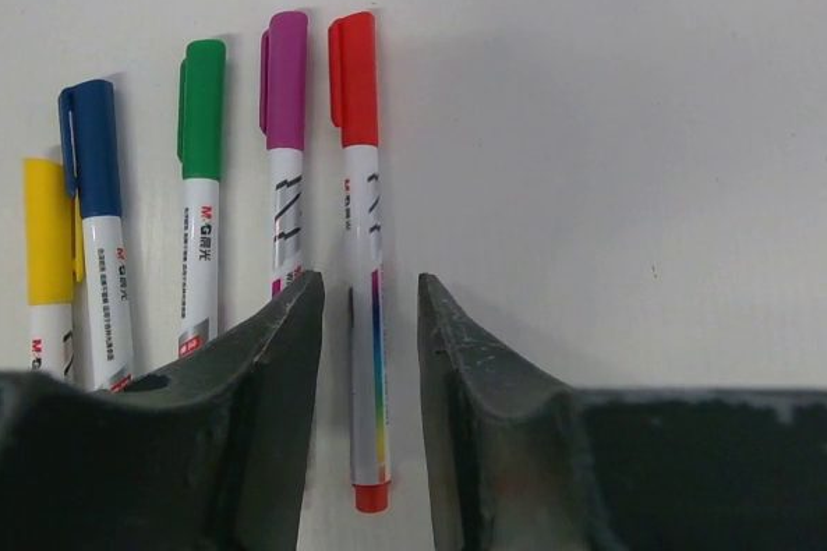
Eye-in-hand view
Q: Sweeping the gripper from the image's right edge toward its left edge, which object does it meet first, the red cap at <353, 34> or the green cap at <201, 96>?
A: the red cap
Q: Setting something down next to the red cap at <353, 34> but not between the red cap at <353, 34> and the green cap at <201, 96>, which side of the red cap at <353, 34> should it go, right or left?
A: right
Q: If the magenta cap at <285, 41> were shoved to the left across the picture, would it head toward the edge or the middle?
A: the edge
